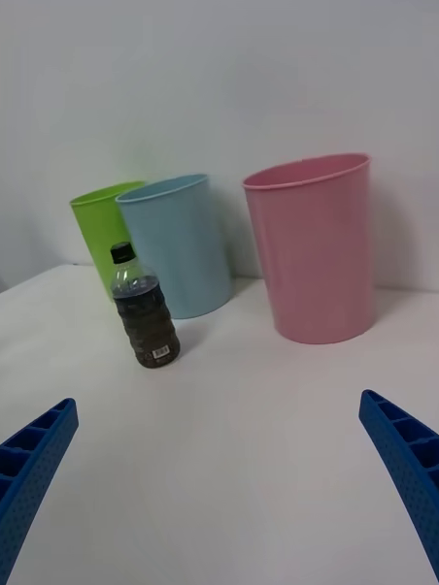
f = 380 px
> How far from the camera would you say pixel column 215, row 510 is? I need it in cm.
33.0
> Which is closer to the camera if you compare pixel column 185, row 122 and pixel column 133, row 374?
pixel column 133, row 374
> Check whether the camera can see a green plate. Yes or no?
no
